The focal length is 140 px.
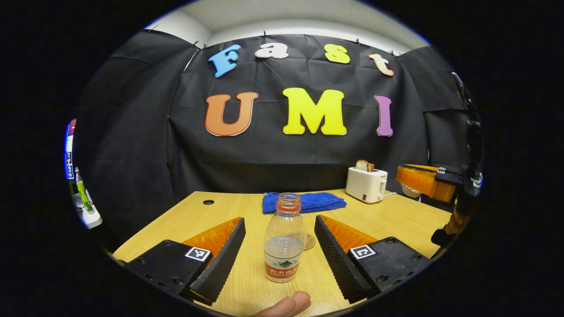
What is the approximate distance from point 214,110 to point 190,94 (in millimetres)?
236

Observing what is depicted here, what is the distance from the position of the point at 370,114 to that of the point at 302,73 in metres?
0.48

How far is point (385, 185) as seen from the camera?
497mm

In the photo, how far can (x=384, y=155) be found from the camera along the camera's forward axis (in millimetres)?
684

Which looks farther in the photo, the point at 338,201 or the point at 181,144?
the point at 181,144

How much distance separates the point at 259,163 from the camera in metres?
0.67

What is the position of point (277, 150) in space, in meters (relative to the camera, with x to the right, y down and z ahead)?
(-0.015, -0.060, 0.668)

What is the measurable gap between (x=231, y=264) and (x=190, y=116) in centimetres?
81.7

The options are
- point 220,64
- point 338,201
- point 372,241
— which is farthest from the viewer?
point 220,64

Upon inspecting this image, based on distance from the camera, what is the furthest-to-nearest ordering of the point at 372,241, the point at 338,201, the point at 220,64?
the point at 220,64 > the point at 338,201 > the point at 372,241

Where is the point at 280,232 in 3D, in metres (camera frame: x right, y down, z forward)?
(-0.001, 0.101, 0.157)

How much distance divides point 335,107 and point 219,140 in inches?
25.36

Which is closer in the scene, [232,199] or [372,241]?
[372,241]

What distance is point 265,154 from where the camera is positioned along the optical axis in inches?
26.24

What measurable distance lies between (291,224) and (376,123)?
0.82 metres

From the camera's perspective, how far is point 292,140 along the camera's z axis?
670 millimetres

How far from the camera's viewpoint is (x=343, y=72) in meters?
0.65

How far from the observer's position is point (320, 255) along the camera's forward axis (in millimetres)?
245

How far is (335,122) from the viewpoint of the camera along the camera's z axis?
0.67 metres

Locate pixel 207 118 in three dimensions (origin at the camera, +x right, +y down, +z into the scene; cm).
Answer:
(-39.3, -26.5, 64.8)

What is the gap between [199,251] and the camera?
0.206ft

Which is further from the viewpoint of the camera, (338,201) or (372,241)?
(338,201)

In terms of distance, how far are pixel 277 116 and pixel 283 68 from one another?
0.34 m
